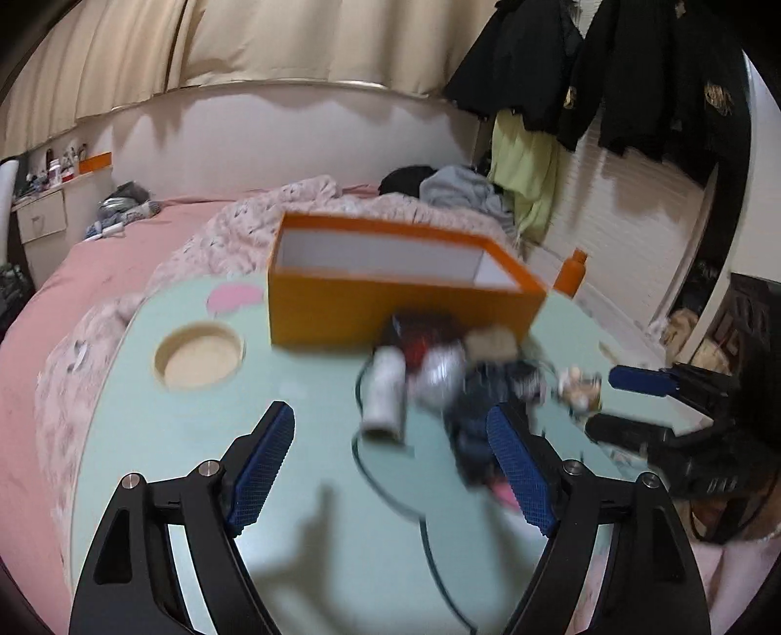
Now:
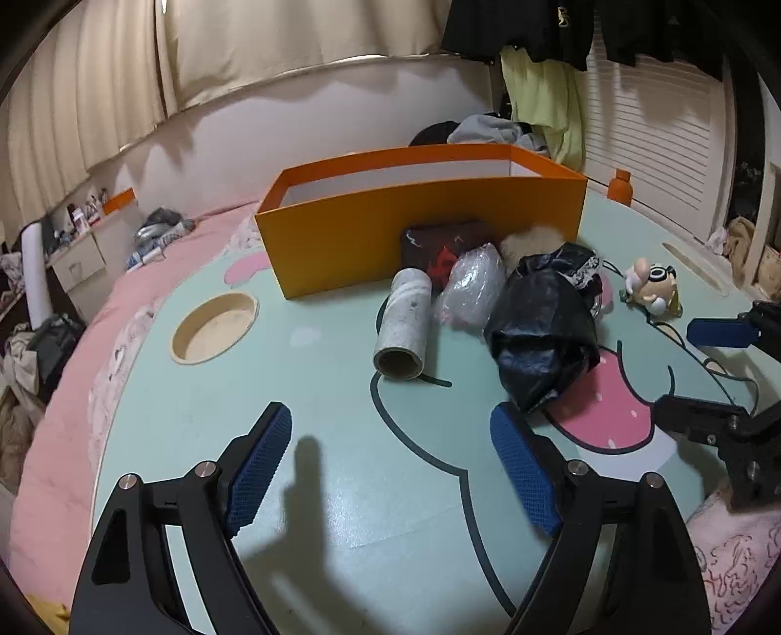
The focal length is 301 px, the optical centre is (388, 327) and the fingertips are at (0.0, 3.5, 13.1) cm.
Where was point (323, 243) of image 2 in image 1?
[320, 310]
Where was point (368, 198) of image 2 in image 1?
[370, 285]
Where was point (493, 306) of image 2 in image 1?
[454, 397]
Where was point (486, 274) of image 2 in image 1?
[453, 372]
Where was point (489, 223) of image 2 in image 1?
[458, 317]
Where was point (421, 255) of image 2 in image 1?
[401, 339]
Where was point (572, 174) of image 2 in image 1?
[533, 282]
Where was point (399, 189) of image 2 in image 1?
[395, 285]
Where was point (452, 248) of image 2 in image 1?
[427, 338]
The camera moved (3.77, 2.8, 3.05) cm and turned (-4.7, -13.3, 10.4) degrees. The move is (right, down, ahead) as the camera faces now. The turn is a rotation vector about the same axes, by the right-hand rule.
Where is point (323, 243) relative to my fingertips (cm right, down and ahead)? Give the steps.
Match in image 1: (320, 310)
Lens distortion: small
Corrected for the turn = (320, 310) rotated by (4.7, 13.3, -10.4) degrees = (386, 292)
Shift in x = 386 - 323 = 63 px
Pixels from centre = 386 - 388 = -2 px
Depth = (focal length · move right - pixels from centre · move ahead) / shift = (301 · 3.77 - (-2) · 3.05) / 63 = (1134.77 - (-6.1)) / 63 = 1140.87 / 63 = 18.1 cm
Right of the camera ≈ -4.1 cm
Down from the camera ≈ -5.3 cm
From the fingertips = (right, down, depth) - fingertips = (-4.1, -5.3, 18.1) - (0.0, 3.5, 13.1) = (-4.1, -8.8, 5.0) cm
Is that point where the fingertips would close? no
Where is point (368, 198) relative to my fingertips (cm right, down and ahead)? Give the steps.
Match in image 1: (370, 285)
Lens distortion: small
Corrected for the turn = (370, 285) rotated by (4.7, 13.3, -10.4) degrees = (430, 257)
Shift in x = 430 - 368 = 62 px
Pixels from centre = 430 - 388 = 42 px
Depth = (focal length · move right - pixels from centre · move ahead) / shift = (301 · 3.77 - 42 · 3.05) / 62 = (1134.77 - 128.1) / 62 = 1006.67 / 62 = 16.2 cm
Right of the camera ≈ -1.1 cm
Down from the camera ≈ -7.4 cm
From the fingertips = (right, down, depth) - fingertips = (-1.1, -7.4, 16.2) - (0.0, 3.5, 13.1) = (-1.1, -10.9, 3.1) cm
Is that point where the fingertips would close? no
